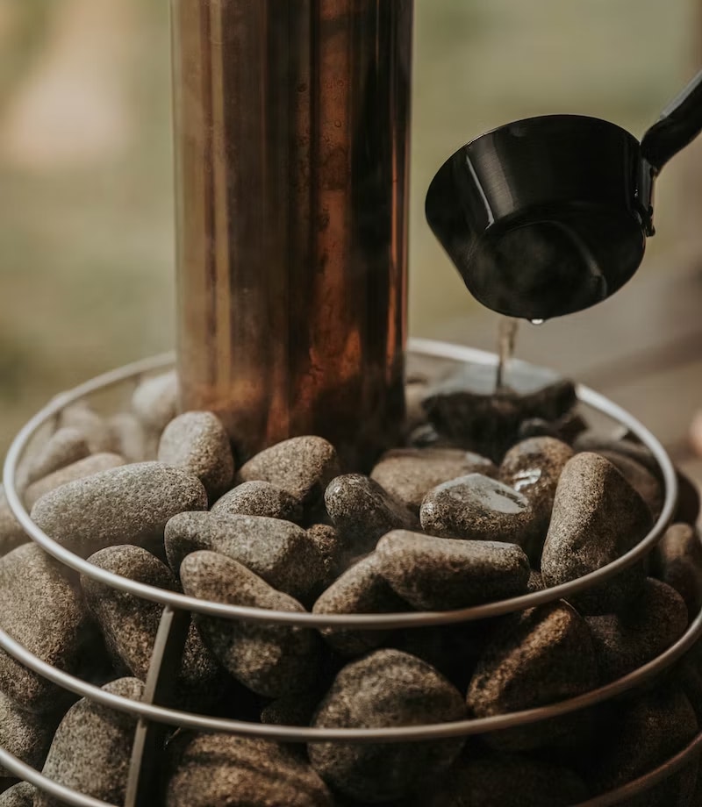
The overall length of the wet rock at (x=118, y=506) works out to 8.6 cm.
